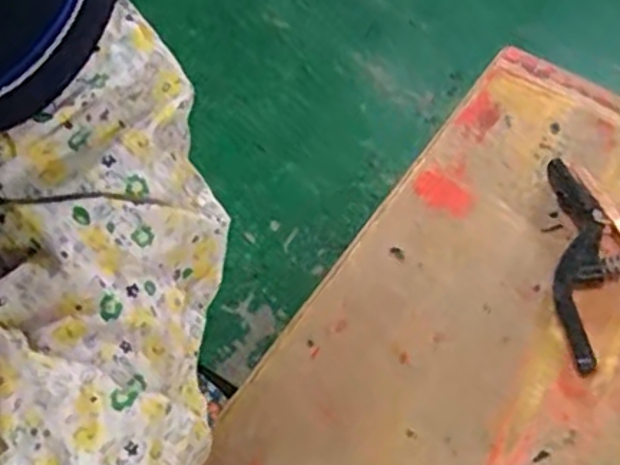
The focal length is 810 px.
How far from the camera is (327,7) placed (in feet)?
5.33

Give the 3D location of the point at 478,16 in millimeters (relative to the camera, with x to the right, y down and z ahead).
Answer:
(325, -416, 1548)

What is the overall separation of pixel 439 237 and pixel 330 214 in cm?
93.3

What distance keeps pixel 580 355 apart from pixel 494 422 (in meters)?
0.05

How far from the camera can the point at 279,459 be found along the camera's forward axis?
370 millimetres

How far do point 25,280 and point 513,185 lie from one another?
266 millimetres

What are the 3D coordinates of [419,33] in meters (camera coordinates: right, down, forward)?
(0.212, -0.381, 1.552)

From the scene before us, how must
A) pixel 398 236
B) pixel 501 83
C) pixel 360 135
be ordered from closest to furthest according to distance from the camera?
pixel 398 236 < pixel 501 83 < pixel 360 135

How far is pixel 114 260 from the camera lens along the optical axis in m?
0.31

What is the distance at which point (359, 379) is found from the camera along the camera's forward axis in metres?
0.39

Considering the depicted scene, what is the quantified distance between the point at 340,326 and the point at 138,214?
12.9 centimetres

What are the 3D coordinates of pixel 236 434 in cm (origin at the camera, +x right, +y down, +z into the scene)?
(-3.4, 9.4, 37.8)

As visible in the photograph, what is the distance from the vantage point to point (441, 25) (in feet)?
5.13

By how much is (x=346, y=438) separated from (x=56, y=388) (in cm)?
14.7

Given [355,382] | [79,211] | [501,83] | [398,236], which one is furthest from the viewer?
[501,83]

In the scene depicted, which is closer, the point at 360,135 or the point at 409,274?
the point at 409,274

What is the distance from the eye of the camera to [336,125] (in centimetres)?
147.8

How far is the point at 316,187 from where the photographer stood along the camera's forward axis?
1408 millimetres

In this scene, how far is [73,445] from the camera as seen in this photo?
0.27 meters

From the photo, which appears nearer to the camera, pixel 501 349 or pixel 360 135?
pixel 501 349

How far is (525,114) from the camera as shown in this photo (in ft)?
1.56

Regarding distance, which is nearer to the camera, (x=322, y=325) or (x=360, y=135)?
(x=322, y=325)
